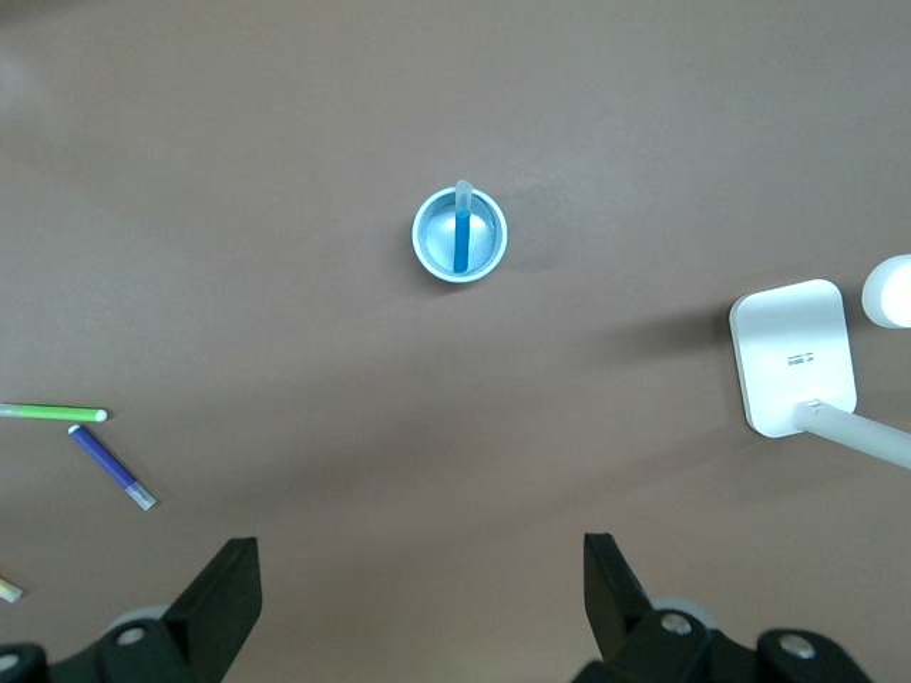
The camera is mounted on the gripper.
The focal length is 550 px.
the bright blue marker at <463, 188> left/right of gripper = Right.
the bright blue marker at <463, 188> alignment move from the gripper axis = Right: 1 in, up: 6 in.
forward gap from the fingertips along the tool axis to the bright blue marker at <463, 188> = 15 in.
